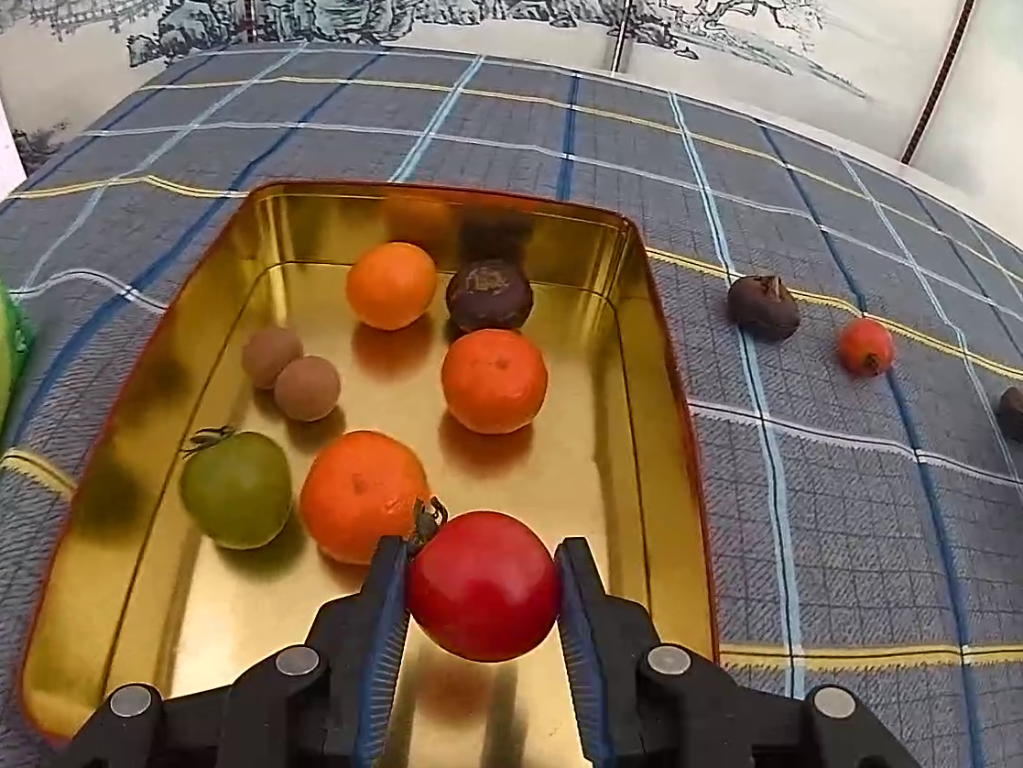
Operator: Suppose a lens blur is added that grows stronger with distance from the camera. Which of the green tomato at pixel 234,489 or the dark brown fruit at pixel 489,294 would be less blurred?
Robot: The green tomato
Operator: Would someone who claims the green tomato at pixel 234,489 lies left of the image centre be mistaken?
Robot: No
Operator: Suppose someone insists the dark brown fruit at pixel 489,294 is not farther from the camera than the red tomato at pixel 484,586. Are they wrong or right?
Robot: Wrong
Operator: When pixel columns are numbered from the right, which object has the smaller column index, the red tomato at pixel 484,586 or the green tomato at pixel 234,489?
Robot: The red tomato
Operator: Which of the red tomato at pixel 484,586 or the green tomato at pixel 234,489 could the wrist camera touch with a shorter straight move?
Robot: The red tomato
